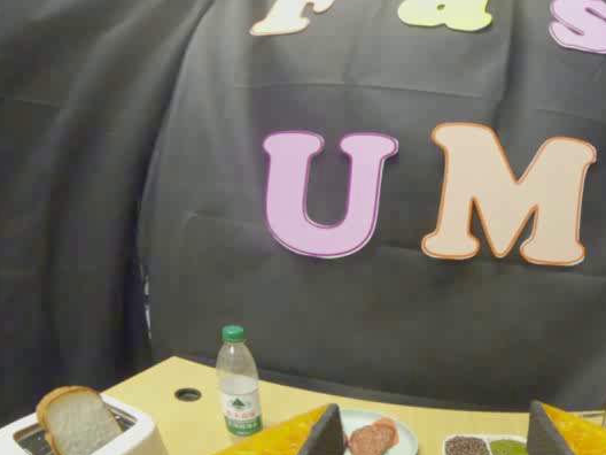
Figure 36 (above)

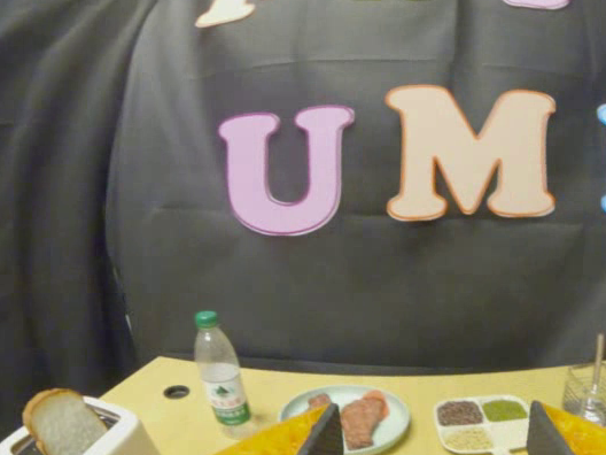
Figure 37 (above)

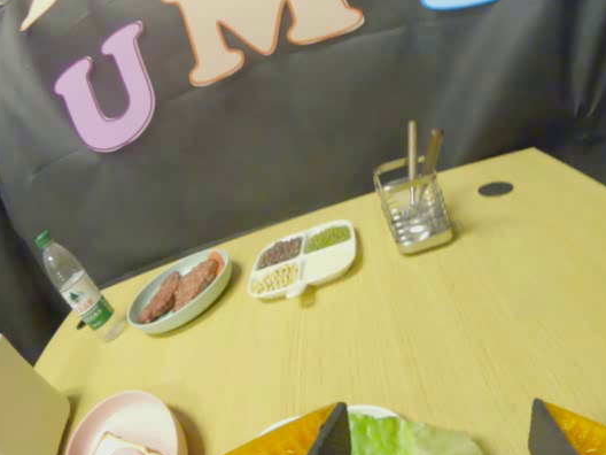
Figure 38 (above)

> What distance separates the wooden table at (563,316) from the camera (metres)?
0.251 meters
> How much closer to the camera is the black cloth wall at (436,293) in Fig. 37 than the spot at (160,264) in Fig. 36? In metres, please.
0.243 meters
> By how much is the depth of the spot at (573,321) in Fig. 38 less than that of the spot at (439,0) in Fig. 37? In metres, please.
0.476 meters
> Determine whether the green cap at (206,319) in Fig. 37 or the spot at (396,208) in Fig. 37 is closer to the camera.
the green cap at (206,319) in Fig. 37
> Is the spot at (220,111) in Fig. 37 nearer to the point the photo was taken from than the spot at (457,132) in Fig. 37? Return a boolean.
false
